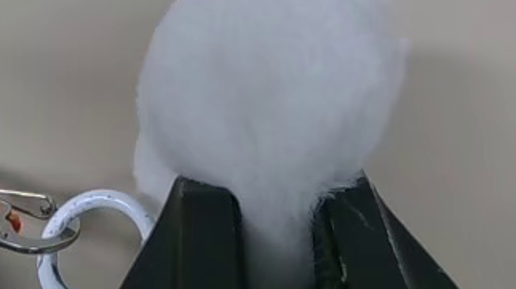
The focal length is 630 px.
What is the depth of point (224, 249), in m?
0.07
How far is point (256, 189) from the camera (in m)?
0.08
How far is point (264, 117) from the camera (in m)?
0.08
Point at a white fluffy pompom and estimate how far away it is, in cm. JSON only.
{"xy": [275, 66], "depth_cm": 8.1}
